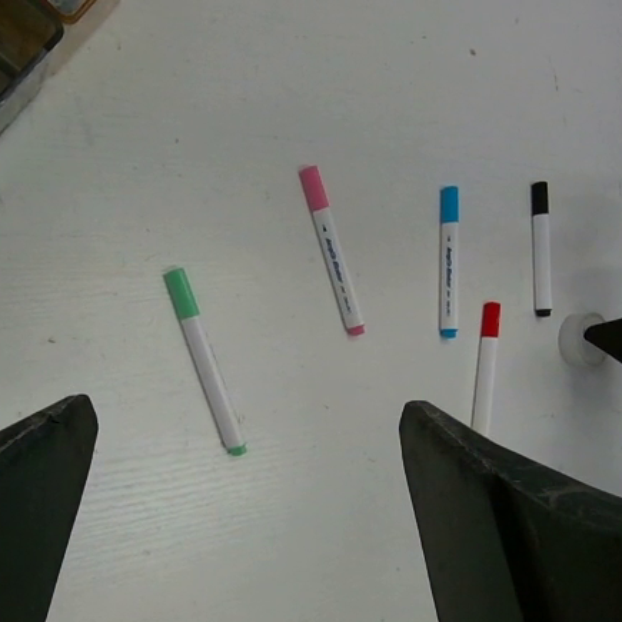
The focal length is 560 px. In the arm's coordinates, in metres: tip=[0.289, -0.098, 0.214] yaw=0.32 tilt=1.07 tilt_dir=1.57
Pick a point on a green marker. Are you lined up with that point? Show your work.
Green marker: pixel (176, 279)
Where the gripper would land if it went straight down: (89, 407)
Gap right in the image ≈ 0.047 m
Gap up in the image ≈ 0.077 m
Image right, in the arm's axes = (cos(yaw), sin(yaw)) = (cos(0.32), sin(0.32)) = (0.949, 0.315)
Image up, in the arm's axes = (-sin(yaw), cos(yaw)) = (-0.315, 0.949)
Move = gap right * image right + gap up * image up = 0.047 * (0.949, 0.315) + 0.077 * (-0.315, 0.949) = (0.020, 0.088) m
Target = tip + move = (0.289, -0.098) + (0.020, 0.088) = (0.309, -0.010) m
Length of the move = sqrt(0.020^2 + 0.088^2) = 0.090 m
Lined up (within 0.02 m)? 0.090 >= 0.02, so no
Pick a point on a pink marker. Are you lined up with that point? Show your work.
Pink marker: pixel (319, 206)
Where the gripper would land if it went straight down: (89, 407)
Gap right in the image ≈ 0.148 m
Gap up in the image ≈ 0.138 m
Image right, in the arm's axes = (cos(yaw), sin(yaw)) = (cos(0.32), sin(0.32)) = (0.949, 0.315)
Image up, in the arm's axes = (-sin(yaw), cos(yaw)) = (-0.315, 0.949)
Move = gap right * image right + gap up * image up = 0.148 * (0.949, 0.315) + 0.138 * (-0.315, 0.949) = (0.097, 0.178) m
Target = tip + move = (0.289, -0.098) + (0.097, 0.178) = (0.386, 0.080) m
Length of the move = sqrt(0.097^2 + 0.178^2) = 0.203 m
Lined up (within 0.02 m)? 0.203 >= 0.02, so no
